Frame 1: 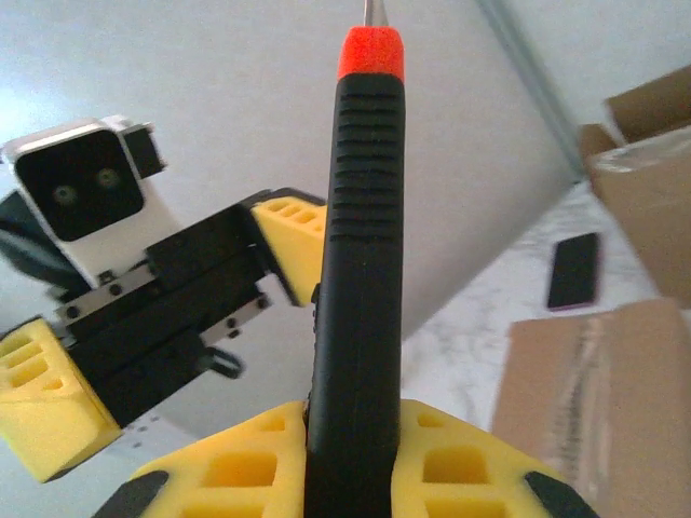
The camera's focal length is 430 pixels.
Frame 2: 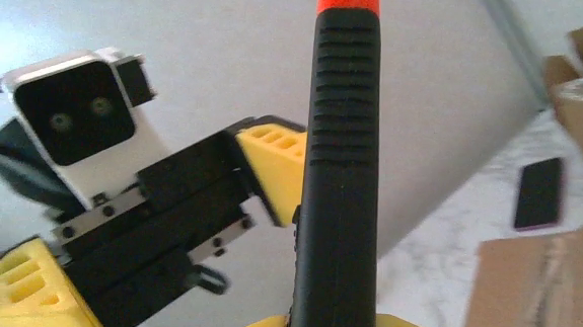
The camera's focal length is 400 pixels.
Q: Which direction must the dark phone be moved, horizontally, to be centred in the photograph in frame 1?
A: Left.
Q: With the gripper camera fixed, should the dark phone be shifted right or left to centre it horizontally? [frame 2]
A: Left.
